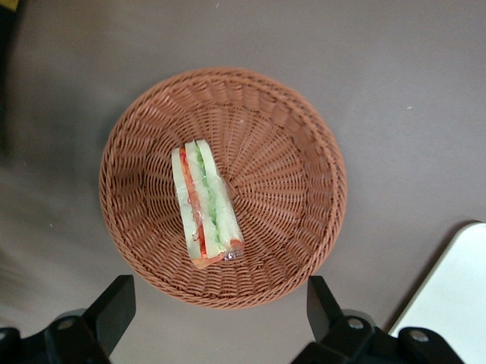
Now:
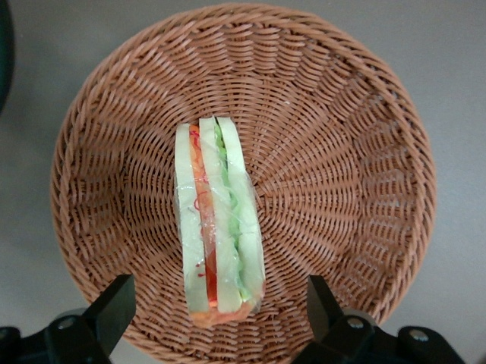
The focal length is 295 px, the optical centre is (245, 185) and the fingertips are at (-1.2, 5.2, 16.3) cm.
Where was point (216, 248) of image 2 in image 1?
[202, 224]
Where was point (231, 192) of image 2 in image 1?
[209, 190]
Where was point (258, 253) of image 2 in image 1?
[228, 223]
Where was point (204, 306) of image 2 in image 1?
[199, 256]
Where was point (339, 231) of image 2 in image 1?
[293, 202]
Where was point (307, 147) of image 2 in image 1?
[260, 149]
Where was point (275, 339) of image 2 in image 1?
[261, 280]
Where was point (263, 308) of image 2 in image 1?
[253, 262]
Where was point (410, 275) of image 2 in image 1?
[338, 224]
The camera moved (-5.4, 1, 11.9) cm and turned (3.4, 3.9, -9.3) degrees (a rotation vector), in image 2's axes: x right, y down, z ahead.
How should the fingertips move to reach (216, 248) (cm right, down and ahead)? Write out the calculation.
Same point in image 1: (202, 224)
Lens distortion: small
With the camera's turn undone = (202, 224) rotated by (-3.4, -3.9, 9.3) degrees = (174, 233)
Shift in x = 174 - 216 = -42 px
Pixels from centre = 174 - 245 = -71 px
Depth = (focal length × move right - pixels from centre × move ahead) / shift = (295 × (-5.4) - (-71) × 11.9) / (-42) = (-1593 - (-844.9)) / (-42) = -748.1 / (-42) = 17.8 cm
Right of the camera = (x - centre x) × depth / focal length = (216 - 245) × 17.8 / 295 = -1.7 cm
Down from the camera = (y - centre y) × depth / focal length = (248 - 185) × 17.8 / 295 = 3.8 cm
From the fingertips = (right, down, depth) - fingertips = (-1.7, 3.8, 17.8) - (-1.2, 5.2, 16.3) = (-0.5, -1.4, 1.5) cm
If I closed now, would that point be between the fingertips? no
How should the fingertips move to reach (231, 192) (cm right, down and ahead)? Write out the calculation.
Same point in image 1: (209, 190)
Lens distortion: small
With the camera's turn undone = (209, 190) rotated by (-3.4, -3.9, 9.3) degrees = (187, 200)
Shift in x = 187 - 231 = -44 px
Pixels from centre = 187 - 245 = -58 px
Depth = (focal length × move right - pixels from centre × move ahead) / shift = (295 × (-5.4) - (-58) × 11.9) / (-44) = (-1593 - (-690.2)) / (-44) = -902.8 / (-44) = 20.5 cm
Right of the camera = (x - centre x) × depth / focal length = (231 - 245) × 20.5 / 295 = -1.0 cm
Down from the camera = (y - centre y) × depth / focal length = (192 - 185) × 20.5 / 295 = 0.5 cm
From the fingertips = (right, down, depth) - fingertips = (-1.0, 0.5, 20.5) - (-1.2, 5.2, 16.3) = (0.2, -4.7, 4.2) cm
If I closed now, would that point be between the fingertips? no
